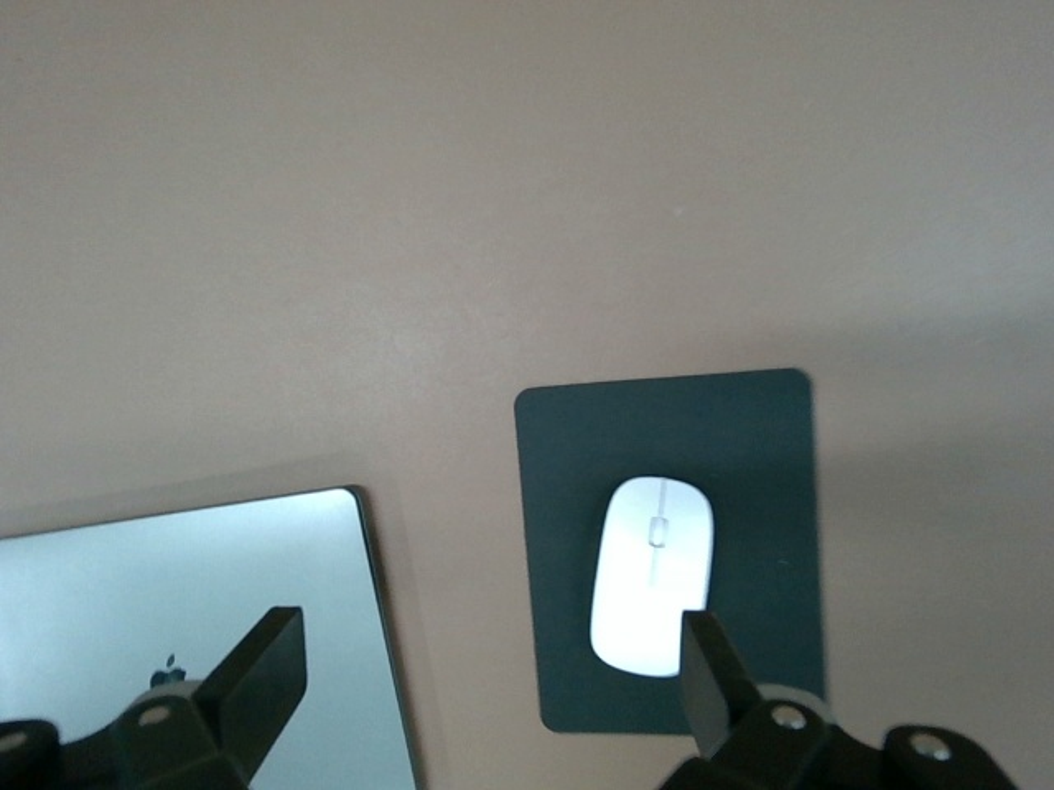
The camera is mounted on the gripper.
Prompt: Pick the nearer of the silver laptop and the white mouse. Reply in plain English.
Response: The white mouse is closest.

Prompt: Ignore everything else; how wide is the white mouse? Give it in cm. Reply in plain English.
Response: Approximately 5.8 centimeters.

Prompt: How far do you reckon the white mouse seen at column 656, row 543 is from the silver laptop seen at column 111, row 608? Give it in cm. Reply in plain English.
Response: My estimate is 35.3 centimeters.

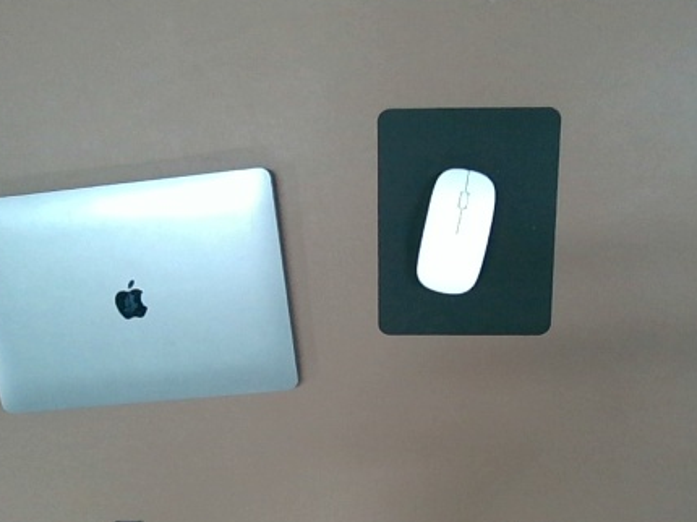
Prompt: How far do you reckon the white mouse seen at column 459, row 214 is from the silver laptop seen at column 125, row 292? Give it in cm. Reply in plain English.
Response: My estimate is 32.3 centimeters.

